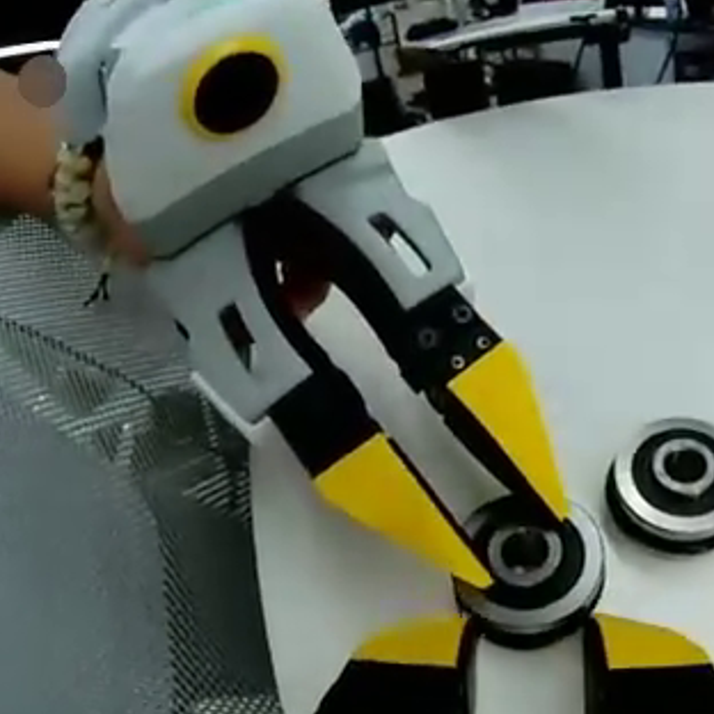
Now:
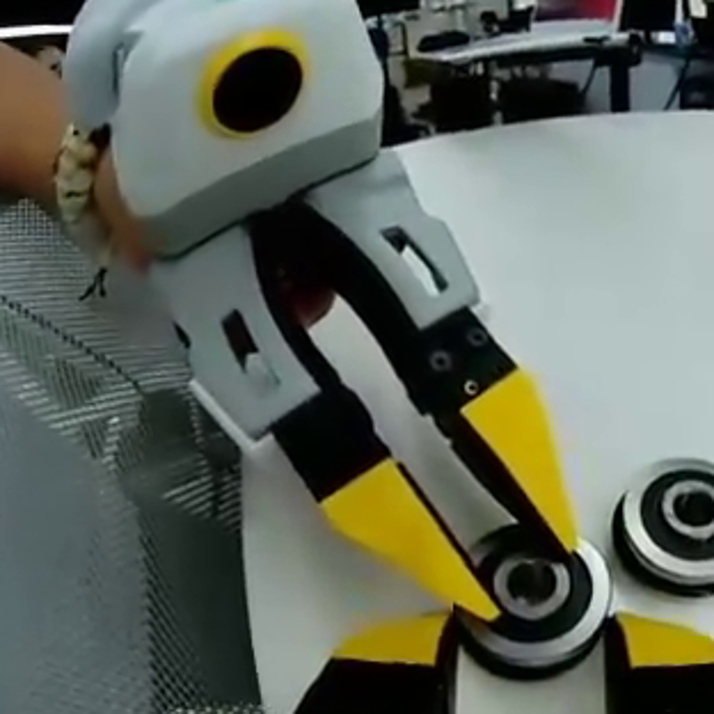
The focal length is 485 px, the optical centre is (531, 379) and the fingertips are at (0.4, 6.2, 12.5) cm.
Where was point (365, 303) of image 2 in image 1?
[356, 289]
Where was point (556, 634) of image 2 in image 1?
[549, 600]
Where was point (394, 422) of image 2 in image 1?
[388, 400]
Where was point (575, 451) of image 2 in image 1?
[564, 421]
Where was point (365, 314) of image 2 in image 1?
[358, 300]
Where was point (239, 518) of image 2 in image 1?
[249, 506]
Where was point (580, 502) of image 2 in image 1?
[571, 470]
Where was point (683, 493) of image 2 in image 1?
[673, 451]
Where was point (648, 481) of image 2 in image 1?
[639, 441]
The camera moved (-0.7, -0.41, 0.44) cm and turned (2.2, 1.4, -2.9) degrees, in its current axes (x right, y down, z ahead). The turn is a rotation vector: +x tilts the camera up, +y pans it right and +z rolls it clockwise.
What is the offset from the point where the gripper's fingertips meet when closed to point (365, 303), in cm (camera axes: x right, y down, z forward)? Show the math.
Same point in image 1: (356, 289)
Lens distortion: too large to triangulate
Estimated depth ≈ 13.2 cm
Right of the camera ≈ -4.8 cm
Down from the camera ≈ -2.2 cm
Offset = (right, down, depth) − fingertips = (-4.8, -2.2, 13.2) − (0.4, 6.2, 12.5) = (-5.2, -8.4, 0.7) cm
Would closing now pinch that exact spot? no
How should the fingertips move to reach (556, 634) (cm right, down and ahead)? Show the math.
Same point in image 1: (549, 600)
Lens distortion: too large to triangulate
Estimated depth ≈ 10.8 cm
Right of the camera ≈ 0.6 cm
Down from the camera ≈ 6.3 cm
Offset = (right, down, depth) − fingertips = (0.6, 6.3, 10.8) − (0.4, 6.2, 12.5) = (0.2, 0.1, -1.7) cm
Would closing now pinch that exact spot? yes
